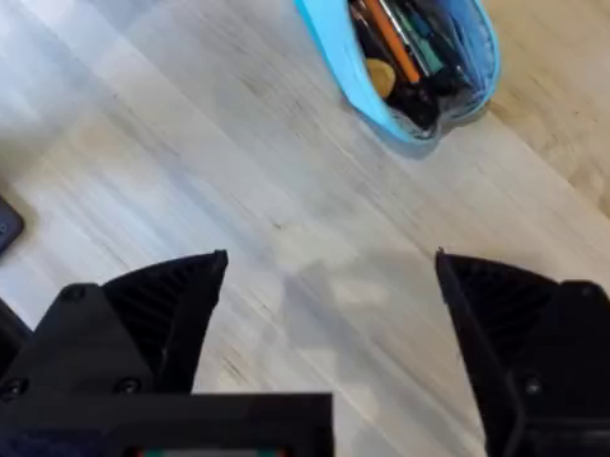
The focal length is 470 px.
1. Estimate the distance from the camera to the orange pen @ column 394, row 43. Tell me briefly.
38.5 cm or so.
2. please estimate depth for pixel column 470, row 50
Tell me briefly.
About 35.8 cm.
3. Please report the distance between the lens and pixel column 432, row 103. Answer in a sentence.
Pixel column 432, row 103 sits about 39.0 cm away.
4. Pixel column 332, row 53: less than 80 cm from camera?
yes
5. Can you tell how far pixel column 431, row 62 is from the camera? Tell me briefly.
Close to 38.9 cm.
